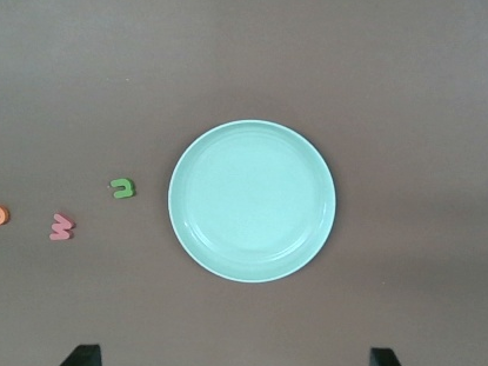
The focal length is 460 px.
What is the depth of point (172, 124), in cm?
54.7
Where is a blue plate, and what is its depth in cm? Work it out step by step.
Position in the image: (252, 190)
Edge pixels: (168, 201), (334, 201)
Span in the image = 334 − 168 = 166 px
Physical span ≈ 19.7 cm
Distance from the camera = focal length × physical span / span in the image = 460 × 19.7 / 166 = 54.6 cm
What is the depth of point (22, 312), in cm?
60.6
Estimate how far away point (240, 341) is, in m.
0.61
